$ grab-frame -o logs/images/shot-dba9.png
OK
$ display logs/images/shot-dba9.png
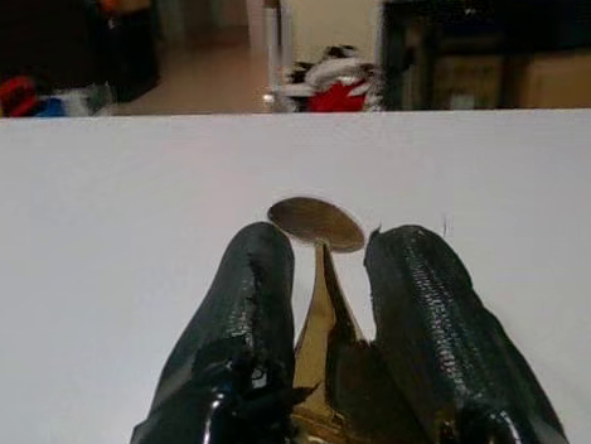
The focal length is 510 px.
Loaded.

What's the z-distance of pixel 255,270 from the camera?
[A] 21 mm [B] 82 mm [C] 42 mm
B
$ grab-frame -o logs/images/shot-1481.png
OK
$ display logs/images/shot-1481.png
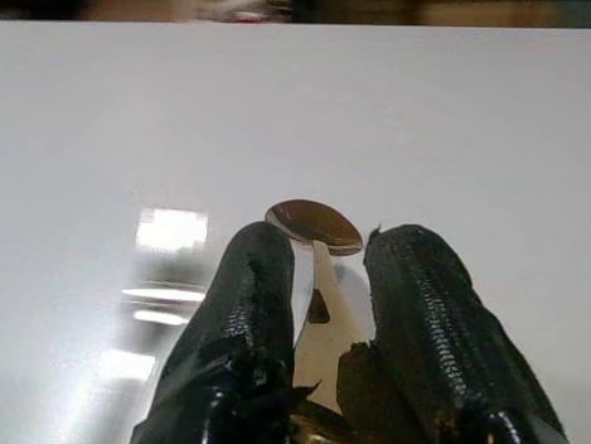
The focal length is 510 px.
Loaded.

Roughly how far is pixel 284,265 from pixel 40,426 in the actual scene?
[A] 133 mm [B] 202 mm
A
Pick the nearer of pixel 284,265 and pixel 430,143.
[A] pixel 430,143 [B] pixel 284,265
B
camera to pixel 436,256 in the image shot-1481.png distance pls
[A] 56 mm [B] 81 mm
B
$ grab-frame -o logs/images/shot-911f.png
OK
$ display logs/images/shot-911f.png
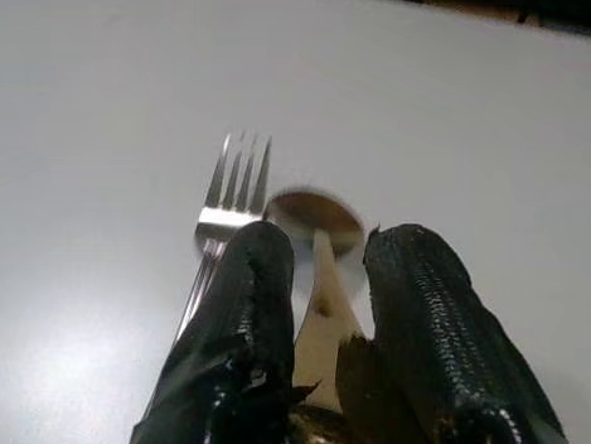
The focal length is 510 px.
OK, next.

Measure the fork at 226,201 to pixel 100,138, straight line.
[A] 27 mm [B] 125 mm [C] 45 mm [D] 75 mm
D
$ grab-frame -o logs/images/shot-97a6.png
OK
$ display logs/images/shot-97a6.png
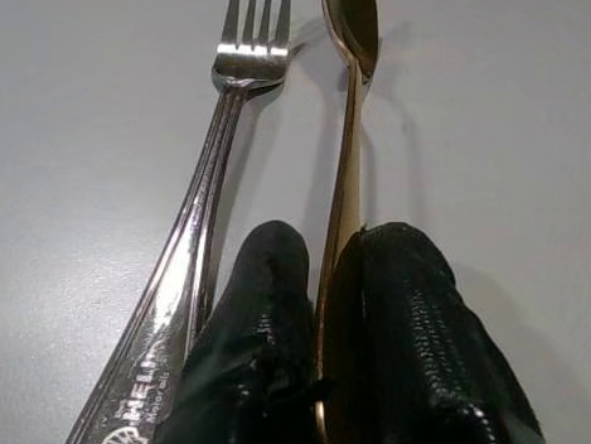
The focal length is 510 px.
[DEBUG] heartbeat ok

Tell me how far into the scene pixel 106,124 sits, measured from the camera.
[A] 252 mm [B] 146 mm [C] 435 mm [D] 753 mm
B
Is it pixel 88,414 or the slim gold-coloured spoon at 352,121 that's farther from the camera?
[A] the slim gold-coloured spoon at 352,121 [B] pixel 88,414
A
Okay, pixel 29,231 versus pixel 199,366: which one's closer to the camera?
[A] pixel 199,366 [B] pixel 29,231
A
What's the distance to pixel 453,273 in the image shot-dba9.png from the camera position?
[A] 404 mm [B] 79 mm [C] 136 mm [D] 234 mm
B
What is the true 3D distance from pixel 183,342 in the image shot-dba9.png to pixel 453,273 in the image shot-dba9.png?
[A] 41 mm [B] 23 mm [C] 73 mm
A
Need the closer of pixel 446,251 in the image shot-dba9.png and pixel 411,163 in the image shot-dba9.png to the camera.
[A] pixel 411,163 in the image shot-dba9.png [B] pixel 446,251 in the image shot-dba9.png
B
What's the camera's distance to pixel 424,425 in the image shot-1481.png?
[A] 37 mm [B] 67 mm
B
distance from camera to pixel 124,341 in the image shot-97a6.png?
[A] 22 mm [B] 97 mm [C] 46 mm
B
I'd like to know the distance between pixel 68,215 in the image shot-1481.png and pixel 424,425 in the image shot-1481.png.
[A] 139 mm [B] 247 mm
B
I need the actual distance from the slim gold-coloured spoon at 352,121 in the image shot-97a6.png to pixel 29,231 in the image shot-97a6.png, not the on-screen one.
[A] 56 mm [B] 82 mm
B
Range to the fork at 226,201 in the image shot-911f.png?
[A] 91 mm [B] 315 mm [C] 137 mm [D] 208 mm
D
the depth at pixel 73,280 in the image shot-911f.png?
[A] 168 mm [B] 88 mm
A
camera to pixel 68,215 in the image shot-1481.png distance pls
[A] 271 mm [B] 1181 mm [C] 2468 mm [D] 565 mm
A
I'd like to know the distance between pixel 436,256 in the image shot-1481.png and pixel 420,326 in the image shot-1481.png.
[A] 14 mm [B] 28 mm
A
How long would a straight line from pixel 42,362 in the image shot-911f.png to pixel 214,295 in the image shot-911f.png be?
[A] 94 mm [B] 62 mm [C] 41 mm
A
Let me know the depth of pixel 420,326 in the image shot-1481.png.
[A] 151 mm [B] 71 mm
B
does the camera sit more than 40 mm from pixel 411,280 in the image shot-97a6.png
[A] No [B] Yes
B
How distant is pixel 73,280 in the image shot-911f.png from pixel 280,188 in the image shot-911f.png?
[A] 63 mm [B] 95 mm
B
